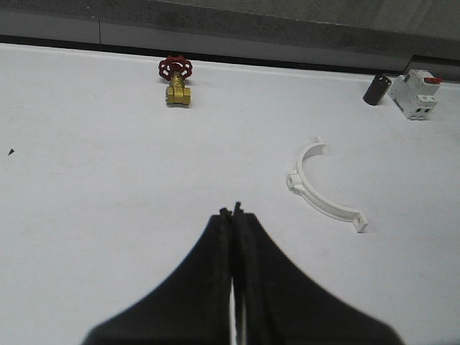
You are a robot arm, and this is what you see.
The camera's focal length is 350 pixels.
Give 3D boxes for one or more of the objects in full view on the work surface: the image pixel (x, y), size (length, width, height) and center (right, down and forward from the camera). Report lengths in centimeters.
- white curved plastic part: [297, 180]; [14.0, 7.5, 1.6]; [11.1, 1.7, 45.6] cm

